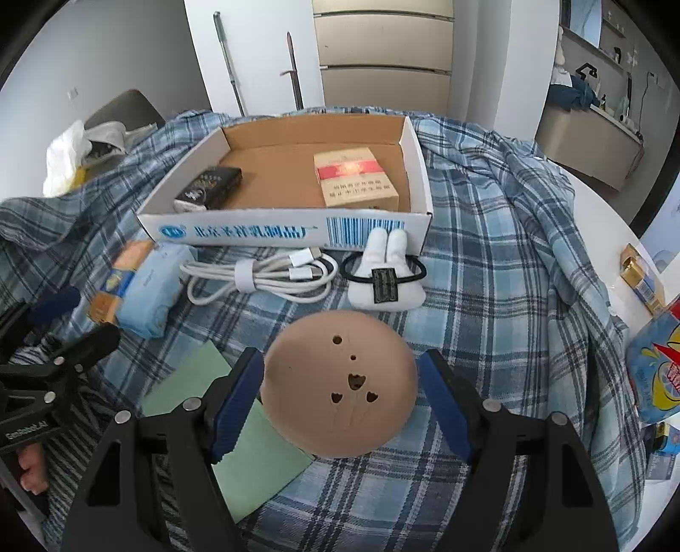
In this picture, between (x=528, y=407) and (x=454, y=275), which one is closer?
(x=528, y=407)

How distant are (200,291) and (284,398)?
0.11 metres

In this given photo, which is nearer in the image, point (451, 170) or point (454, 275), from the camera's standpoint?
point (454, 275)

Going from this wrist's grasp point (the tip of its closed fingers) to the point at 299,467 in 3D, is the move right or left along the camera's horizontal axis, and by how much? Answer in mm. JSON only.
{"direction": "left", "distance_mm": 22}

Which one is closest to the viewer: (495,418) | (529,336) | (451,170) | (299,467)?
(495,418)

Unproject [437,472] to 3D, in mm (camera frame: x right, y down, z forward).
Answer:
(52, 100, 104)

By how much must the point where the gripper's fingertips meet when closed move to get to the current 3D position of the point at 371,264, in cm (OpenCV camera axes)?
(1.8, -4.8, 2.6)

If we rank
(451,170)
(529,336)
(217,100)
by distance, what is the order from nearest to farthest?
(529,336)
(451,170)
(217,100)

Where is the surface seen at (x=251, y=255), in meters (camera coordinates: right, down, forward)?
(-0.068, -0.021, 0.195)

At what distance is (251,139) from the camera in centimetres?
29.1

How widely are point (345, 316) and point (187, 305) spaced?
12.2cm

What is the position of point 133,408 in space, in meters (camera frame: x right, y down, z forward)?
(-0.147, 0.089, 0.127)

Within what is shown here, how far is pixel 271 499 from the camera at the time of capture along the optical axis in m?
0.10

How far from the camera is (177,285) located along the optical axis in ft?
0.53

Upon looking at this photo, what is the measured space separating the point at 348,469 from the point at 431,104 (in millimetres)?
1165

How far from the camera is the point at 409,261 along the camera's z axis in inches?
7.14

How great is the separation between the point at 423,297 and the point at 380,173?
0.12 meters

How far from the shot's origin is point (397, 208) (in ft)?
0.65

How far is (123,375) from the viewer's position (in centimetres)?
14.0

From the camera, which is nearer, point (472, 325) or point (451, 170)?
point (472, 325)

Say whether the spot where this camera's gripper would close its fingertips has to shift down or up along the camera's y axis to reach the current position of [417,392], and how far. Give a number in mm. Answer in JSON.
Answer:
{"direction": "down", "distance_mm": 19}

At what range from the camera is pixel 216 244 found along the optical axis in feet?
0.64

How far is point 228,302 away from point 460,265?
17.0 centimetres

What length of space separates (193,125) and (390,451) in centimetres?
54.8

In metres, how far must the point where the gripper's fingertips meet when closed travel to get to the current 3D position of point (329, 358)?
0.006

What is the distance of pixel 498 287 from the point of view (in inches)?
6.46

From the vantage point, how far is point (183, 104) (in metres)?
2.22
